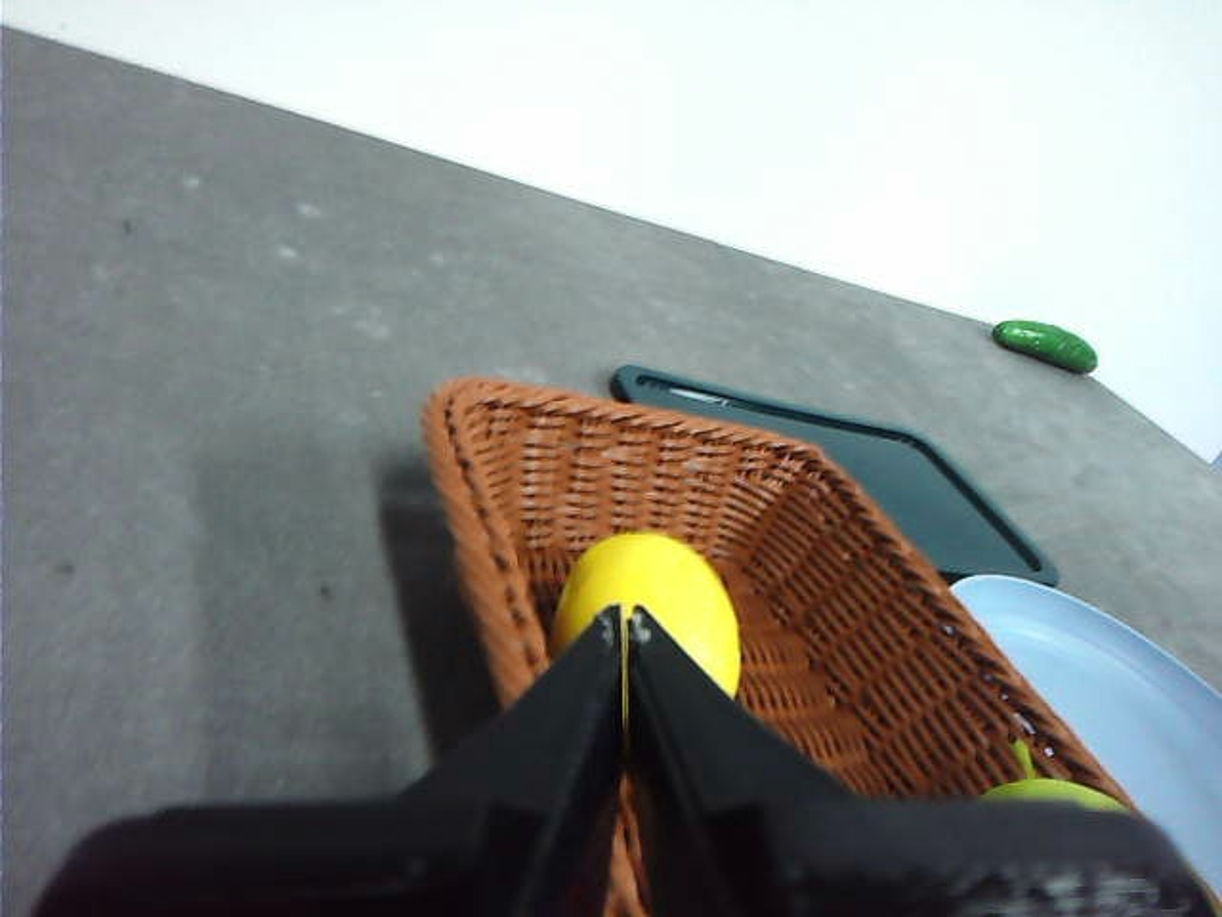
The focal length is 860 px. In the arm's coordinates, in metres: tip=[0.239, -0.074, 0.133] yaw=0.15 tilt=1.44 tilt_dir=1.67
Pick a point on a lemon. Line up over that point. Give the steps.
Lemon: pixel (638, 568)
Spot straight below the gripper: below the picture
Offset right in the picture: about 0.031 m
Offset up in the picture: about 0.111 m
Picture right, in the arm's axes = (cos(yaw), sin(yaw)) = (cos(0.15), sin(0.15)) = (0.989, 0.149)
Picture up, in the arm's axes = (-sin(yaw), cos(yaw)) = (-0.149, 0.989)
Move = offset right * picture right + offset up * picture up = 0.031 * (0.989, 0.149) + 0.111 * (-0.149, 0.989) = (0.014, 0.114) m
Goal = tip + move = (0.239, -0.074) + (0.014, 0.114) = (0.253, 0.040) m
Length of the move = sqrt(0.014^2 + 0.114^2) = 0.115 m
Lined up before the move (within 0.02 m)? 0.115 >= 0.02, so no
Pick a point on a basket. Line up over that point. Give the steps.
Basket: pixel (871, 669)
Spot straight below the gripper: below the picture
Offset right in the picture: about 0.143 m
Offset up in the picture: about 0.149 m
Picture right, in the arm's axes = (cos(yaw), sin(yaw)) = (cos(0.15), sin(0.15)) = (0.989, 0.149)
Picture up, in the arm's axes = (-sin(yaw), cos(yaw)) = (-0.149, 0.989)
Move = offset right * picture right + offset up * picture up = 0.143 * (0.989, 0.149) + 0.149 * (-0.149, 0.989) = (0.119, 0.169) m
Goal = tip + move = (0.239, -0.074) + (0.119, 0.169) = (0.358, 0.095) m
Length of the move = sqrt(0.119^2 + 0.169^2) = 0.207 m
Lined up before the move (within 0.02 m)? 0.207 >= 0.02, so no
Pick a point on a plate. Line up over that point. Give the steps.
Plate: pixel (1148, 717)
Spot straight below the gripper: below the picture
Offset right in the picture: about 0.342 m
Offset up in the picture: about 0.224 m
Picture right, in the arm's axes = (cos(yaw), sin(yaw)) = (cos(0.15), sin(0.15)) = (0.989, 0.149)
Picture up, in the arm's axes = (-sin(yaw), cos(yaw)) = (-0.149, 0.989)
Move = offset right * picture right + offset up * picture up = 0.342 * (0.989, 0.149) + 0.224 * (-0.149, 0.989) = (0.305, 0.272) m
Goal = tip + move = (0.239, -0.074) + (0.305, 0.272) = (0.544, 0.198) m
Length of the move = sqrt(0.305^2 + 0.272^2) = 0.409 m
Lined up before the move (within 0.02 m)? 0.409 >= 0.02, so no
